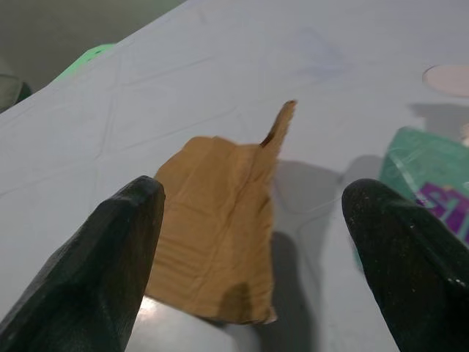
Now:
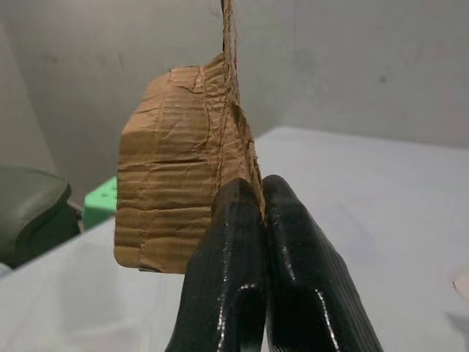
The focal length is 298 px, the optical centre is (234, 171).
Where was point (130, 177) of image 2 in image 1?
moved
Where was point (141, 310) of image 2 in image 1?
[78, 159]
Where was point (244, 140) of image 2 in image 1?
moved
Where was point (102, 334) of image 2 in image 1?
[39, 186]
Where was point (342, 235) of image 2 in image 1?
[300, 56]
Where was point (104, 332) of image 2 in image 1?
[41, 184]
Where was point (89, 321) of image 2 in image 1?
[25, 178]
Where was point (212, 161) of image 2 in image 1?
moved
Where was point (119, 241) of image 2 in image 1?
moved
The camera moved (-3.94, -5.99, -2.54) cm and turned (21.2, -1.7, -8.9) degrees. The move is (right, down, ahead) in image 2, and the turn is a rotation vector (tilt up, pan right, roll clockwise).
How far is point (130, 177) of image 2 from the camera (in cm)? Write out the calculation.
In image 1: it moved, so can't triangulate
Depth ≈ 13.8 cm
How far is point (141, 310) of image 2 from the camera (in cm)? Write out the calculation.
In image 1: (78, 159)
Lens distortion: small
Corrected for the turn = (78, 159) rotated by (-21.2, 1.7, 8.9) degrees = (78, 247)
Shift in x = 78 - 141 = -63 px
Pixels from centre = 78 - 234 = -156 px
Depth = (focal length · move right - pixels from centre · move ahead) / shift = (298 · (-3.94) - (-156) · (-2.54)) / (-63) = (-1174.12 - 396.24) / (-63) = -1570.36 / (-63) = 24.9 cm
